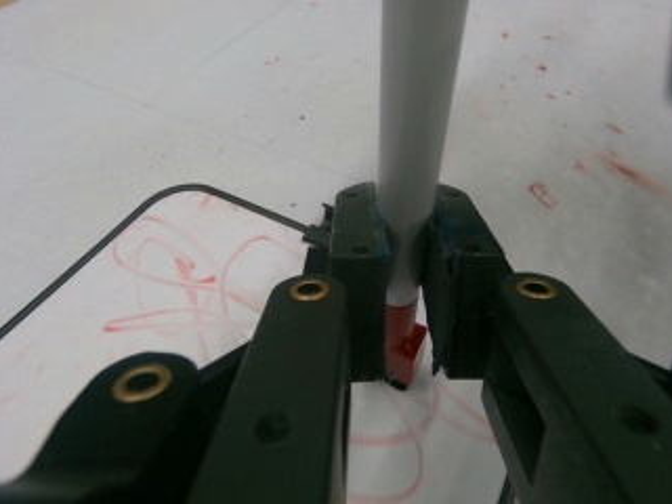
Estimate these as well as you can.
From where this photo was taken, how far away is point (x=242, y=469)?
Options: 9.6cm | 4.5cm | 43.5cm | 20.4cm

4.5cm

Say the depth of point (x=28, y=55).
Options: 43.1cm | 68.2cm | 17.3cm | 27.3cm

27.3cm

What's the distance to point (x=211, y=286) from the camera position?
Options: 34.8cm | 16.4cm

16.4cm

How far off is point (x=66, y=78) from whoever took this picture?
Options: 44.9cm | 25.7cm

25.7cm

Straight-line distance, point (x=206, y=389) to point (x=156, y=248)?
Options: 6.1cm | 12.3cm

12.3cm

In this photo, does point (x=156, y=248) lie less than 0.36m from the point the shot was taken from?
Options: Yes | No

Yes

